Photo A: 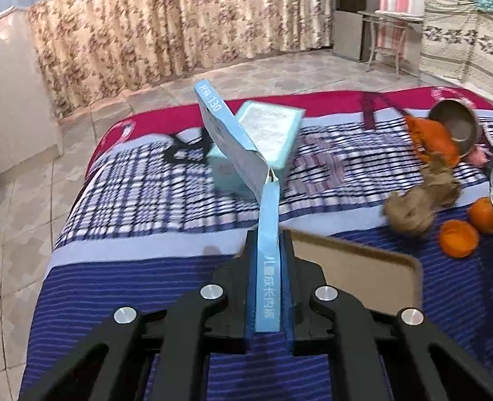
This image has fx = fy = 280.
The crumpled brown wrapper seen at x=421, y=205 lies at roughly 20.1cm from the camera.
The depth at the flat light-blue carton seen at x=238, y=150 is 13.9cm.
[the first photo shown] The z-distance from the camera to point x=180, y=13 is 177.2cm.
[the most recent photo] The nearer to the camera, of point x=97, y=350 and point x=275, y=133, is point x=97, y=350.
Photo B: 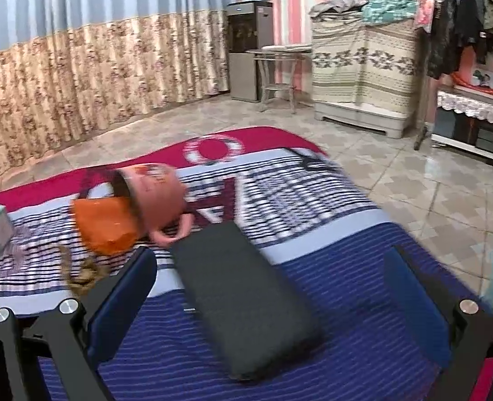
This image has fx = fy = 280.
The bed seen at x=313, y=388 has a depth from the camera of 15.5cm.
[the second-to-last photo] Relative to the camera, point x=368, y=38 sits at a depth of 215.3cm.
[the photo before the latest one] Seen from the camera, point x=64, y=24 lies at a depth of 135.1cm.
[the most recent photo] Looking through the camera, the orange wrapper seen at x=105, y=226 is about 26.6cm away.
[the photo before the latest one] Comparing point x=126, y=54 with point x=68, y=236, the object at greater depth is point x=126, y=54.
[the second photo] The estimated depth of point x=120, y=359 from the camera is 17.7cm.
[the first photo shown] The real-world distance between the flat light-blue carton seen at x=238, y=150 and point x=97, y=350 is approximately 11.1cm.
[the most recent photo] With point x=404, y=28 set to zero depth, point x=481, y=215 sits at -32.3cm.
